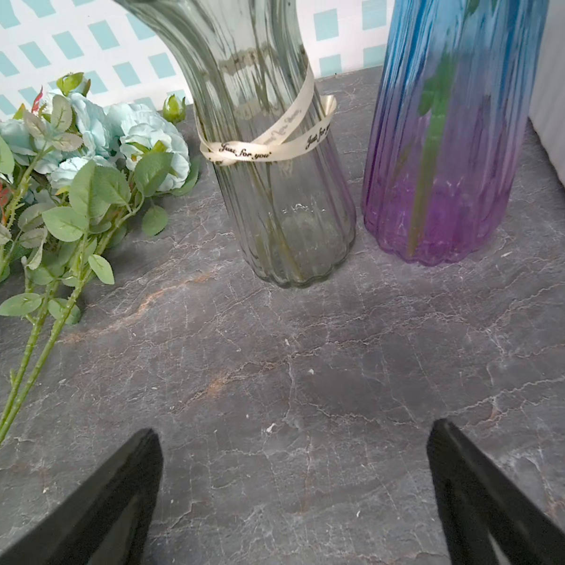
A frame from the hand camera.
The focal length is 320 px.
**my fingertips and the cream ribbon, less than 20 centimetres apart? Return a boolean.**
True

**In the hand cam, gripper up or down to aim squarely at the blue vase @ x=460, y=61?**
Up

**Give the along-axis distance from the fingertip plane to the blue vase @ x=460, y=61. [centimeters] A rough figure will do.**
12 centimetres

**Please say whether the blue vase @ x=460, y=61 lies to the right of the robot's hand. Return a boolean.**
True

